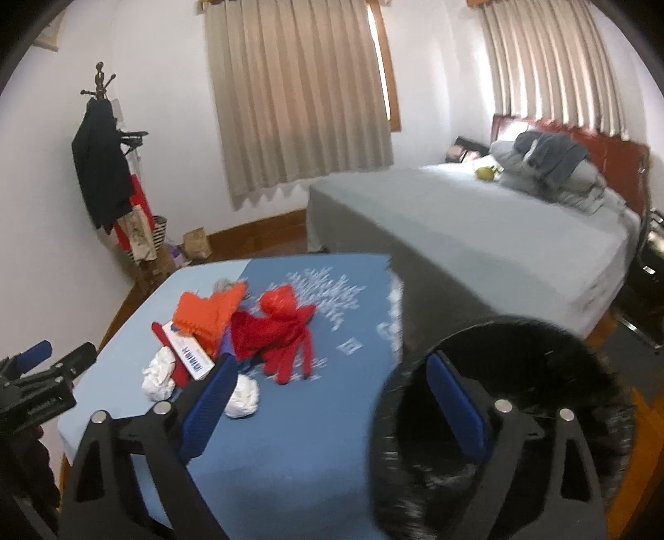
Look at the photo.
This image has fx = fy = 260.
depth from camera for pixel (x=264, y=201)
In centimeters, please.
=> 218.8 centimeters, roughly.
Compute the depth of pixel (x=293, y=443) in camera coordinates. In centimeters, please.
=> It's about 23.0 centimeters away.
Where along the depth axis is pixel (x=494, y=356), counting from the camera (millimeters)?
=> I'd estimate 300 millimeters.
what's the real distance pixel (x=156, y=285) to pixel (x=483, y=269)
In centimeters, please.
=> Close to 183.1 centimeters.
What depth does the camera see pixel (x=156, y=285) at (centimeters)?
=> Estimated at 146.0 centimeters.
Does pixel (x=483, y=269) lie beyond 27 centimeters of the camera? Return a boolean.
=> True
